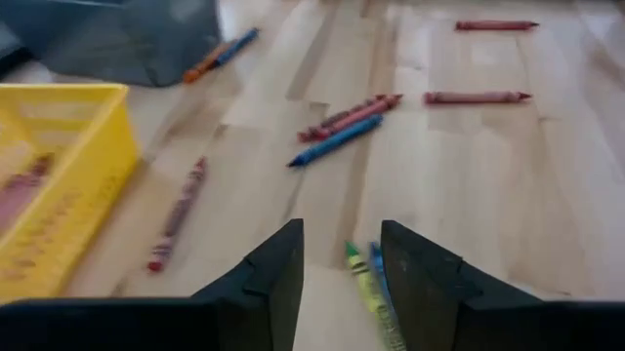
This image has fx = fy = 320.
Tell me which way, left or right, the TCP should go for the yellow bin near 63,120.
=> Left.
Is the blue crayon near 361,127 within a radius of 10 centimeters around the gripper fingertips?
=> No.
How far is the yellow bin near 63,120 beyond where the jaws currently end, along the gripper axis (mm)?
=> 142 millimeters.
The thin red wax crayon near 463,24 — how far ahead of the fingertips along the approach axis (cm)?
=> 31.4 centimeters.
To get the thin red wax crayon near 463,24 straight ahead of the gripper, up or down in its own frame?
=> Up.
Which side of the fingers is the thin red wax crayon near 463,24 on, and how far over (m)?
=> 0.164 meters right.
